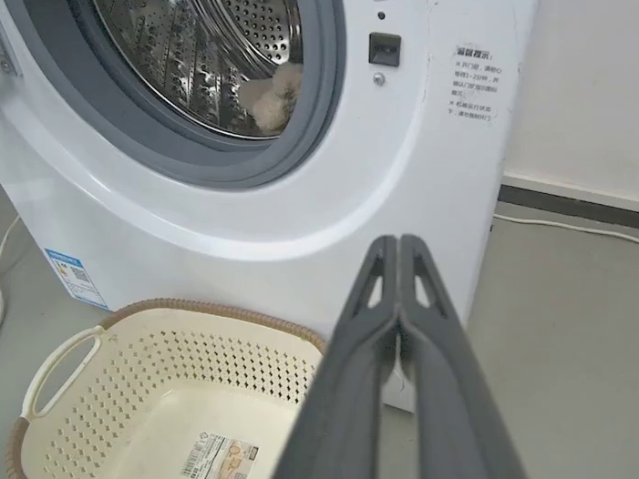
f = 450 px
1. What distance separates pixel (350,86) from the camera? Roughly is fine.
Approximately 337 millimeters.
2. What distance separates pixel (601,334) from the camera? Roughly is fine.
Approximately 659 millimeters.
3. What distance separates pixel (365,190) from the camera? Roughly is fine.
Approximately 389 millimeters.
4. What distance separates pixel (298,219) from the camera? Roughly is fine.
Approximately 453 millimeters.
